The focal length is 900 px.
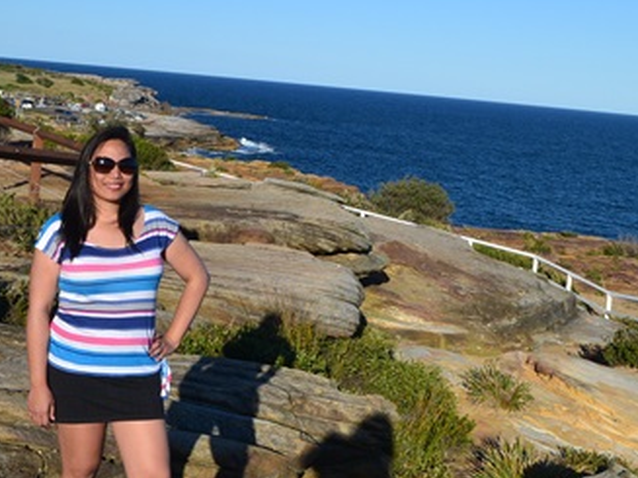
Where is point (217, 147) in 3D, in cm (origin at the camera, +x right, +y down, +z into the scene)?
(-811, -729, 7094)

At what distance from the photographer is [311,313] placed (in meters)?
9.57

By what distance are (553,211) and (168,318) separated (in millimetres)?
63066

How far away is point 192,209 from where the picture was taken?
42.0ft

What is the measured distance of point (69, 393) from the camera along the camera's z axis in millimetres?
3826

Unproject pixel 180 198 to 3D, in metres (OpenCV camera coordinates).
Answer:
(-2.13, -0.63, 13.63)

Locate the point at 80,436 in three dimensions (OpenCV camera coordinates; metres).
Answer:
(-1.03, 0.85, 3.87)

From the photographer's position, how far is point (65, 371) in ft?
12.5

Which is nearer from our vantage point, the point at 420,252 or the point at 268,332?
the point at 268,332

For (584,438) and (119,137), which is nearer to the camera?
(119,137)

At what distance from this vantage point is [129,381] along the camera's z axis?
3.84 meters

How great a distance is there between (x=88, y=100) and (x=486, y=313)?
6845 centimetres

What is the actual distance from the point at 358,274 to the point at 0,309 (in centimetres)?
669

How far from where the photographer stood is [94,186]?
3788mm

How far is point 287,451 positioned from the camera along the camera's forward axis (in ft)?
20.2

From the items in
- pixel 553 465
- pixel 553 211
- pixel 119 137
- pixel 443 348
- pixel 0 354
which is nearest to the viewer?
pixel 119 137

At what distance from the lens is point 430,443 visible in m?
7.69

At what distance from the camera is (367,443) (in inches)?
264

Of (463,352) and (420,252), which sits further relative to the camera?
(420,252)

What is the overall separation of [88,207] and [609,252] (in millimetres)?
39684

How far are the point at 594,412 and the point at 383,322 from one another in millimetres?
3409

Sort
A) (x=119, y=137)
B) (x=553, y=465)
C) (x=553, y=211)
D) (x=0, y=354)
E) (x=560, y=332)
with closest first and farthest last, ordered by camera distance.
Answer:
(x=119, y=137), (x=0, y=354), (x=553, y=465), (x=560, y=332), (x=553, y=211)

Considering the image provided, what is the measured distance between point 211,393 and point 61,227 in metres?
3.05
